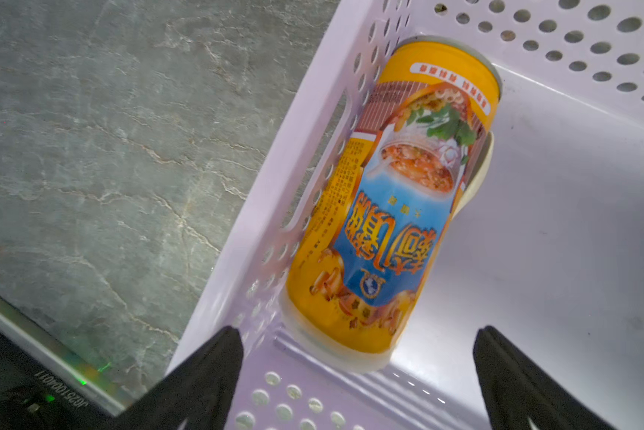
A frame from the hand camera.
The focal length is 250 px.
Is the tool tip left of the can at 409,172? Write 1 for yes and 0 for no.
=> 1
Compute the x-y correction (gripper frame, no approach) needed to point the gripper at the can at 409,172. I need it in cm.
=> 2.3 to the right, 4.9 up
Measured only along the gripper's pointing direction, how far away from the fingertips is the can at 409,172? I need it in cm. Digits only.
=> 4.2
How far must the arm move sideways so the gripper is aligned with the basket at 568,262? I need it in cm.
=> 13.6 to the right
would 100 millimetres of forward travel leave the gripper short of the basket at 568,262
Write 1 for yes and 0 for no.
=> 0
